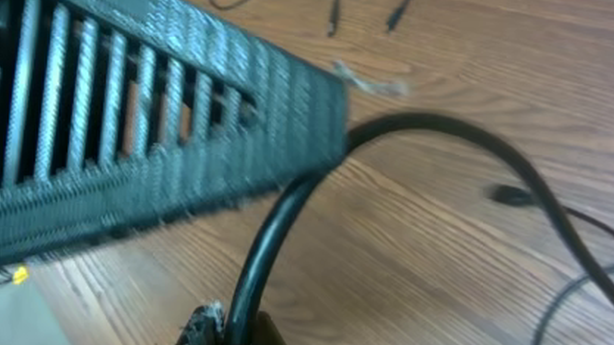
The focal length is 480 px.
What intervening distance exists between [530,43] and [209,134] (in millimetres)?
495

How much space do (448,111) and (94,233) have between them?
0.482m

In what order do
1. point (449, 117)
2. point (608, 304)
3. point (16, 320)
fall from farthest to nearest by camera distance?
1. point (16, 320)
2. point (449, 117)
3. point (608, 304)

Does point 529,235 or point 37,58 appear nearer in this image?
point 37,58

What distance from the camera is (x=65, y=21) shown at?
0.249 feet

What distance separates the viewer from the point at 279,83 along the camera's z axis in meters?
0.077

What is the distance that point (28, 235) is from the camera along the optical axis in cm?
6.4

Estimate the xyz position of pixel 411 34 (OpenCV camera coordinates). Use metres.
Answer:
(0.117, -0.158, 0.562)

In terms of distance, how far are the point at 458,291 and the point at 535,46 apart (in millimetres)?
248

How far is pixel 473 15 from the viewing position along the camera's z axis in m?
0.534

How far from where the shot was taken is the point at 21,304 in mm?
2094

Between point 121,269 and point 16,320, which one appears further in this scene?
point 16,320

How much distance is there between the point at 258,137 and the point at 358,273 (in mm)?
440

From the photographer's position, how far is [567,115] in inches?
18.07

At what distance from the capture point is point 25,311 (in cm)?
205.4

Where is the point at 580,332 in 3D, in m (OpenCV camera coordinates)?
(0.210, 0.124, 0.404)

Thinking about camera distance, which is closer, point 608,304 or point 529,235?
point 608,304

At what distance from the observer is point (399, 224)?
496mm

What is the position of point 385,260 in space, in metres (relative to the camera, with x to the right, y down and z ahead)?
(0.075, 0.086, 0.491)

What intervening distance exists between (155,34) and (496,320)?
0.428 m

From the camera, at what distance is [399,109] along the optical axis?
0.537m

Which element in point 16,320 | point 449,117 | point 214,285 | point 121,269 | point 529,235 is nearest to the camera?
point 529,235

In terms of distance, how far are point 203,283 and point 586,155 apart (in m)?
0.421
